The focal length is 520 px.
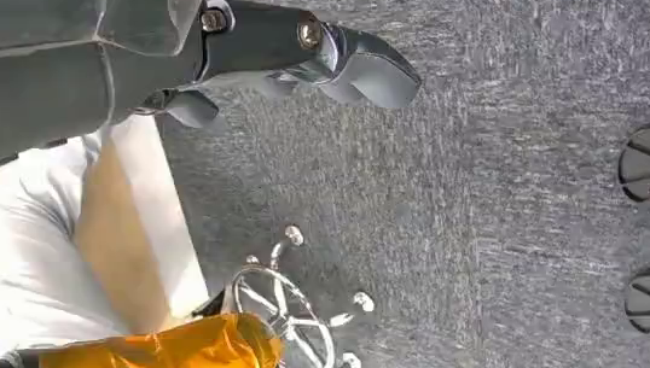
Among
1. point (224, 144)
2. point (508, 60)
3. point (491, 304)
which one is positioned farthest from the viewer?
point (224, 144)

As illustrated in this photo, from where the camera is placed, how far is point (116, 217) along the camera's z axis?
144.5 centimetres

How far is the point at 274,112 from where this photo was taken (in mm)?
1124

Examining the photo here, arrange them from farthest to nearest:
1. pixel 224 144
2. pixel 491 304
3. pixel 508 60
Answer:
pixel 224 144 > pixel 491 304 > pixel 508 60

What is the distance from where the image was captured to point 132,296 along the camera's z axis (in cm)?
151.0

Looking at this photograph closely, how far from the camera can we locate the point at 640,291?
763 mm

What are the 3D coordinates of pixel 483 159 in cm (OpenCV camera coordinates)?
(25.0, -3.7, 85.4)

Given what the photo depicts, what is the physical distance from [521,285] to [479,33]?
1.410ft

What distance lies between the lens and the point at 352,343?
51.63 inches

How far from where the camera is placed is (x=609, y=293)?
814mm

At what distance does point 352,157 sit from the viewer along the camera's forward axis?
103.6 centimetres

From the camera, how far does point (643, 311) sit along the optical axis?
76.9cm

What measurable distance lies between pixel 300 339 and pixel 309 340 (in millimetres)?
30

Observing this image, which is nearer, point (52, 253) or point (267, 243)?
point (52, 253)

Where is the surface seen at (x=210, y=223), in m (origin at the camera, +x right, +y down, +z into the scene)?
(-0.341, 0.119, 1.514)

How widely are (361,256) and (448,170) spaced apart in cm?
32.7

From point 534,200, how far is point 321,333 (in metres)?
0.666

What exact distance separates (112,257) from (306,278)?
0.583 metres

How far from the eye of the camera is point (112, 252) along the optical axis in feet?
4.741

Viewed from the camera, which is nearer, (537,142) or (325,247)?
(537,142)

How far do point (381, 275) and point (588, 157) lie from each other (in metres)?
0.510

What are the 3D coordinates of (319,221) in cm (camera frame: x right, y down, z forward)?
(-1.5, 8.7, 118.8)

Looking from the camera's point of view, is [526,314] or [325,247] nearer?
[526,314]
